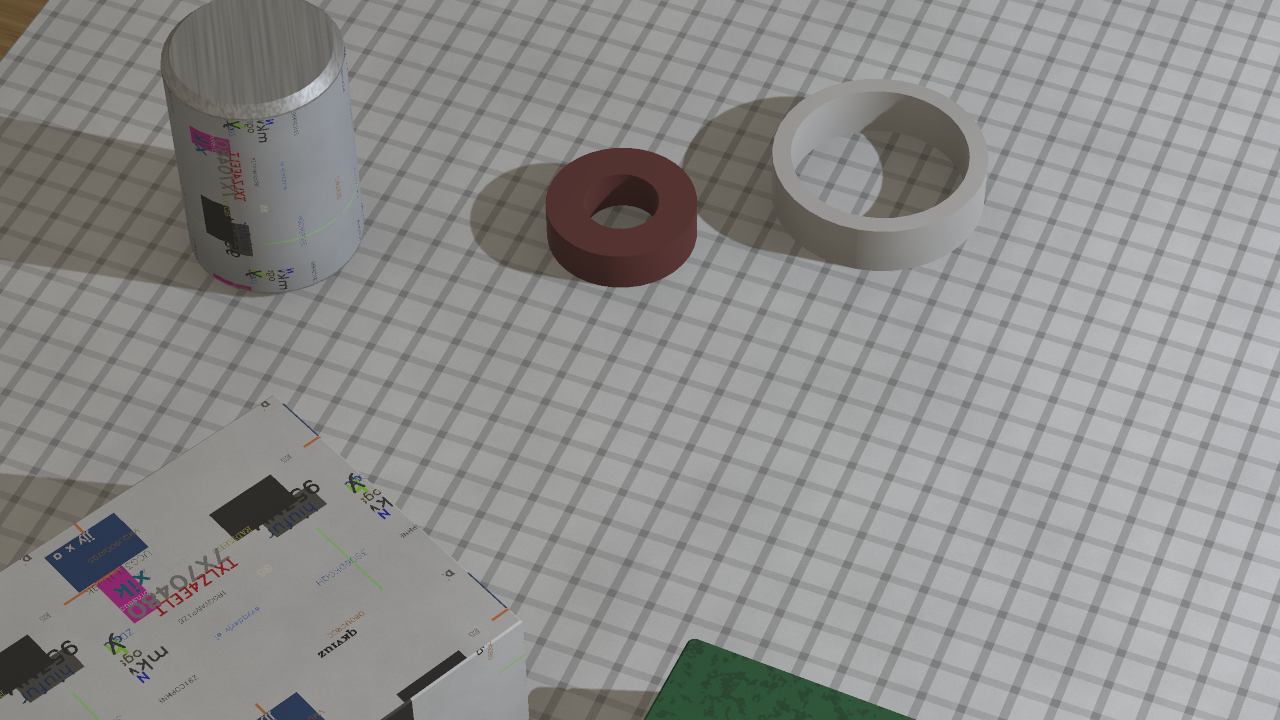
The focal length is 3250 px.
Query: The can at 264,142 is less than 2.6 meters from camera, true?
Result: Yes.
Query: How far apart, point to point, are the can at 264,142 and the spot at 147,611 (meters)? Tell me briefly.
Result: About 0.22 meters apart.
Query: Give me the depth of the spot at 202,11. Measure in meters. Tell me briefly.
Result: Maybe 1.32 meters.
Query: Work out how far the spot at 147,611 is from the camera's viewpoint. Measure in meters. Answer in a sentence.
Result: That's 1.17 meters.
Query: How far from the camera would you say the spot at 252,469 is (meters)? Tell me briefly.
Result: Estimated at 1.22 meters.
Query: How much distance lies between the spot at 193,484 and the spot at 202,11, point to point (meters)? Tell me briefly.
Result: Looks like 0.22 meters.
